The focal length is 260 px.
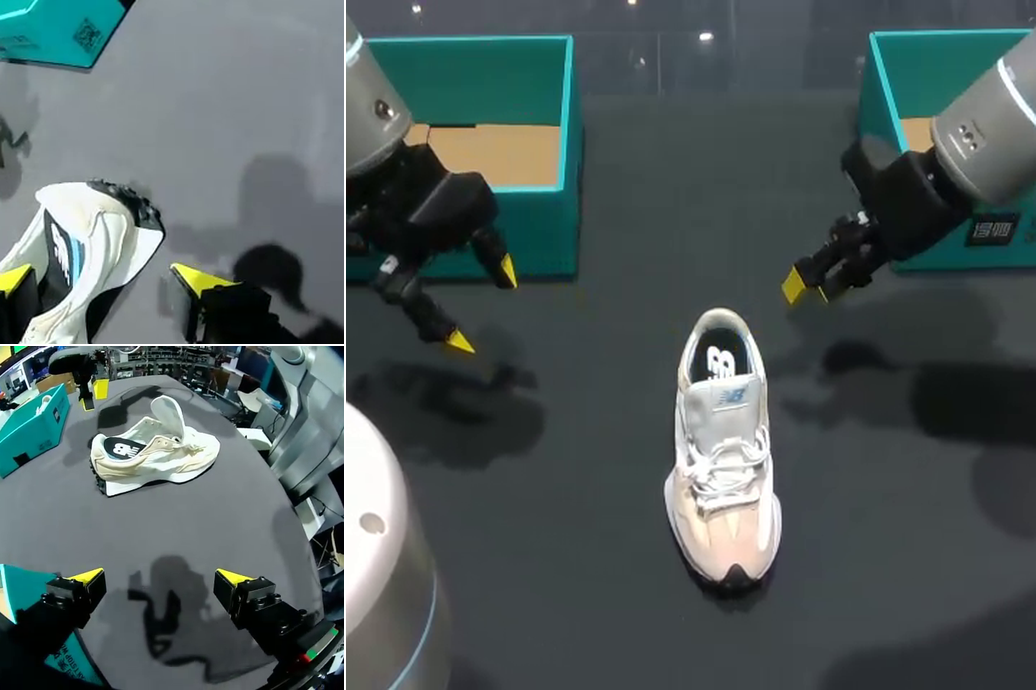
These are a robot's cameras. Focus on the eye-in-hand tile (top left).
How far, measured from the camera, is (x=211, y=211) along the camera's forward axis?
0.247 metres

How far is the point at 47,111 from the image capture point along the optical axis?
1.205ft

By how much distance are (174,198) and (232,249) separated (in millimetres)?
79

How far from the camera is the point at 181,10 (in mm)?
331

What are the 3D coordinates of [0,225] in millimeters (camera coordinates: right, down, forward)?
(-268, 88, 338)

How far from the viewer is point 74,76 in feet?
1.209

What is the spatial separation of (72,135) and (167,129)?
0.458 feet

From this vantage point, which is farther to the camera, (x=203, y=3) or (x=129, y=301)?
(x=203, y=3)

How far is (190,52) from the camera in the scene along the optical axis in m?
0.304

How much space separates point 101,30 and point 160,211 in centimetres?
28.3

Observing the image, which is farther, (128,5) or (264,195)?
(128,5)

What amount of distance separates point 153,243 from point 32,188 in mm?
211

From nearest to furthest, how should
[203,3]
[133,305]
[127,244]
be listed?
1. [127,244]
2. [133,305]
3. [203,3]

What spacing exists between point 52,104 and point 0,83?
0.766ft

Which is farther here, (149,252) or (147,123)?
(147,123)

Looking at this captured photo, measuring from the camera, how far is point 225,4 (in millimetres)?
308

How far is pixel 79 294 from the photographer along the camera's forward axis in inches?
6.85

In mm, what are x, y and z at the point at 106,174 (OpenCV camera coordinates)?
(-77, 3, 297)

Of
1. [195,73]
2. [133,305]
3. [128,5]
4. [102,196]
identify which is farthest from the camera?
[128,5]

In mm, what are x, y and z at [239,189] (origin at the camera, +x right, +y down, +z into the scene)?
(67, 16, 244)

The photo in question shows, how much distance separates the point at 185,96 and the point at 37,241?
0.732ft

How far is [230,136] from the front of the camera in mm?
260

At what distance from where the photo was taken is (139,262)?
0.797 ft
